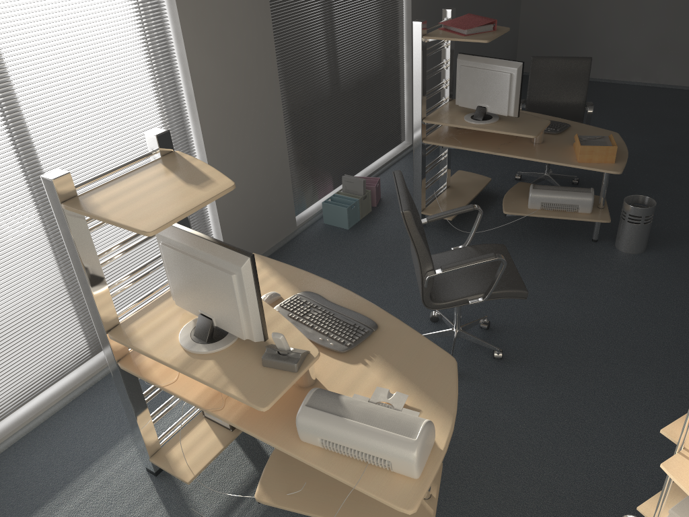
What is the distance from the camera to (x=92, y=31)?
303cm

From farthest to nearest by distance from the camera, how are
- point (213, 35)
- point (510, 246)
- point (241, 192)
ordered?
1. point (510, 246)
2. point (241, 192)
3. point (213, 35)

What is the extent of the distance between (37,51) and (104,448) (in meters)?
2.02

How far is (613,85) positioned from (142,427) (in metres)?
7.22

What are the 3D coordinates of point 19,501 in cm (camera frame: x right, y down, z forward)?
(-154, 114, 282)

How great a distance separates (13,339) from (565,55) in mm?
7400

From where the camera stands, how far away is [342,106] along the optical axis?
5.10 metres

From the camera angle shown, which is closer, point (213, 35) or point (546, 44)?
point (213, 35)

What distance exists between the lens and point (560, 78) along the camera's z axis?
502cm

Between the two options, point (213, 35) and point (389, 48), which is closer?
point (213, 35)

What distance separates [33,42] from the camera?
2.92 meters

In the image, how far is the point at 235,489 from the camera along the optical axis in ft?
9.17

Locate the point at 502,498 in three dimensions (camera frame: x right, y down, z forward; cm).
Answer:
(71, 107, 266)

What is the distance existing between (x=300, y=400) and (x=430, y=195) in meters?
3.37

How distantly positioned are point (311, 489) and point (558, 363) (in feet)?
5.51

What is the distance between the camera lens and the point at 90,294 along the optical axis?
7.63ft

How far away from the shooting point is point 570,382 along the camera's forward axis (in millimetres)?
3236

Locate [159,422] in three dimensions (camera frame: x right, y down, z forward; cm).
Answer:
(-99, 87, 319)

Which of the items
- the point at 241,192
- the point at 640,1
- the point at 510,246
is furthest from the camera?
the point at 640,1

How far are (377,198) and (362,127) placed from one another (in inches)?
29.2

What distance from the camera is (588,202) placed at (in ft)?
13.7

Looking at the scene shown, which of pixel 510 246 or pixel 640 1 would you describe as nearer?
pixel 510 246

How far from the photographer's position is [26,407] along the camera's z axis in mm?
3272
